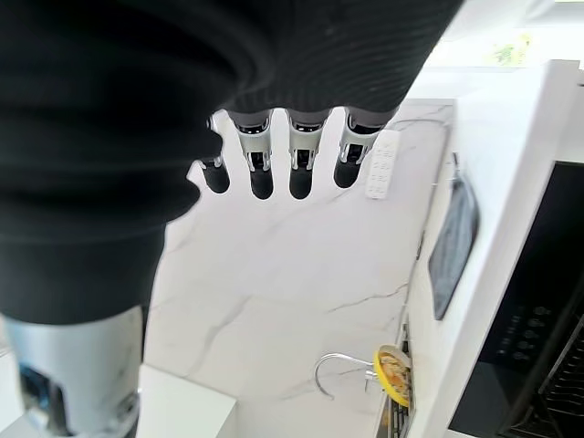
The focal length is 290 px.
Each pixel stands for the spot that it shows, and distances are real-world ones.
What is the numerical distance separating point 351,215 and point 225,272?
60.0 cm

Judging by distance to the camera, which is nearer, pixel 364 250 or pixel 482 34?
pixel 482 34

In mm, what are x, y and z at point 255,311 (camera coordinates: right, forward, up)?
(-119, 1293, -341)

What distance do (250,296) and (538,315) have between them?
3.218ft

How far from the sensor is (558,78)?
1.120 ft

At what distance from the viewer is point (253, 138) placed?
13.3 cm

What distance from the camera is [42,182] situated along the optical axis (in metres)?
0.043

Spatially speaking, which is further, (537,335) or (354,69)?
(537,335)

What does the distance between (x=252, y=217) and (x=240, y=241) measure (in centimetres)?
12.2

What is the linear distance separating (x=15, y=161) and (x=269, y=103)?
0.201 ft

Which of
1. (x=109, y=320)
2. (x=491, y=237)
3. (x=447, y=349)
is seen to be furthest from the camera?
(x=447, y=349)

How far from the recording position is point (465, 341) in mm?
491

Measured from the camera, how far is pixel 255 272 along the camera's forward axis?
122.1 cm

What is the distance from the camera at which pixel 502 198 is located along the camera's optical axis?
0.408 meters

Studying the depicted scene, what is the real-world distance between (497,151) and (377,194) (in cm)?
50.6

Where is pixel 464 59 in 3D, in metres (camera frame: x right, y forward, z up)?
(0.523, 0.825, 0.505)

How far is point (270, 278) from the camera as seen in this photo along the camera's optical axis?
1209mm

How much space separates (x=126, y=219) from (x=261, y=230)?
3.598ft

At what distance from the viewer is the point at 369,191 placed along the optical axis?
956 mm

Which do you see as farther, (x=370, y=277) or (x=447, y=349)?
(x=370, y=277)

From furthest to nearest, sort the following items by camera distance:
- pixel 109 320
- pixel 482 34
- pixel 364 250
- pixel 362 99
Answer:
pixel 364 250 > pixel 482 34 > pixel 362 99 > pixel 109 320

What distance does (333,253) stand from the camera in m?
1.084

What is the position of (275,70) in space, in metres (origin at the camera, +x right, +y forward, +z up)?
(-0.002, 0.067, 0.039)
